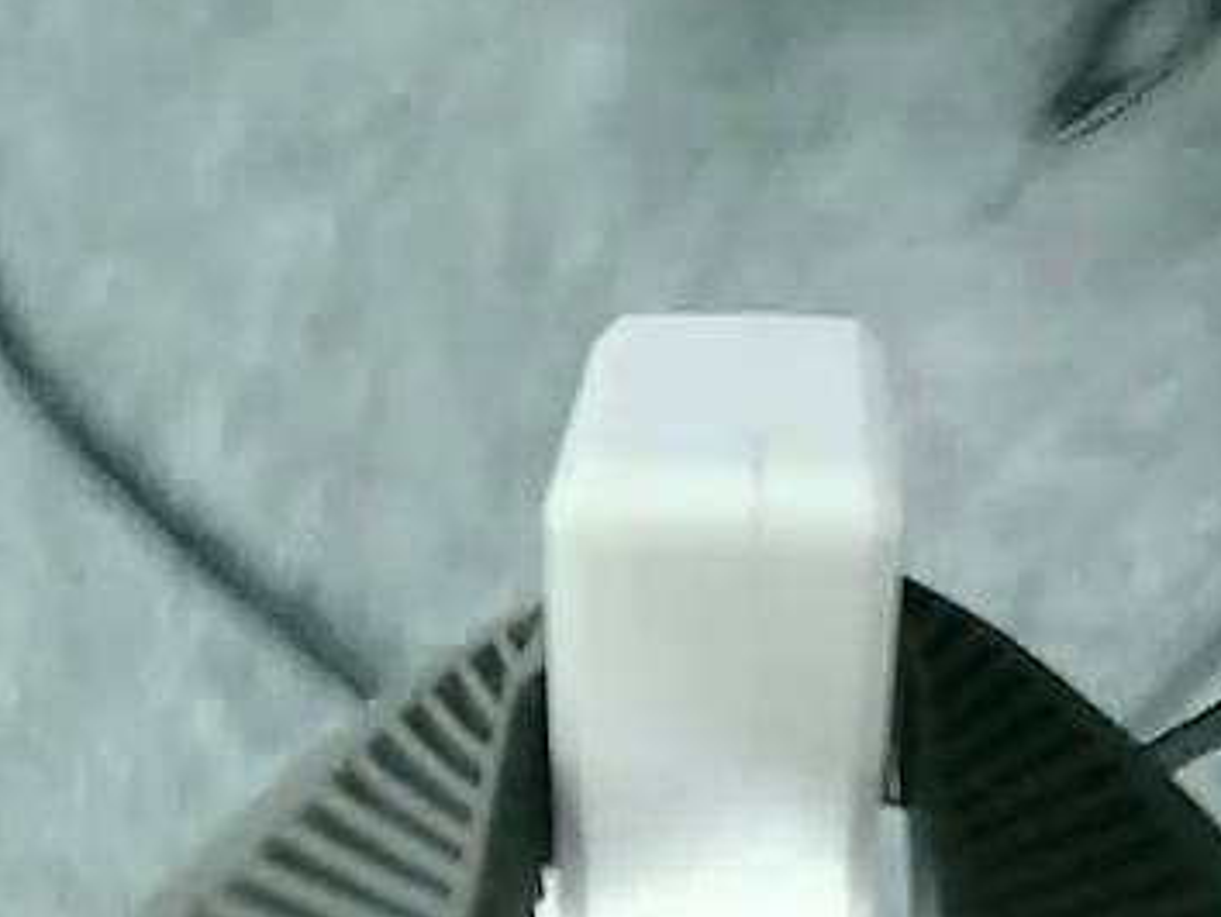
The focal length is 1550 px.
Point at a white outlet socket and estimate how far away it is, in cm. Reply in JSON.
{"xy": [722, 525], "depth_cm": 9.9}
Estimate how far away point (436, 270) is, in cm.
21.5
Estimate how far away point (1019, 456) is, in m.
0.213
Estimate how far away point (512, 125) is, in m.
0.208
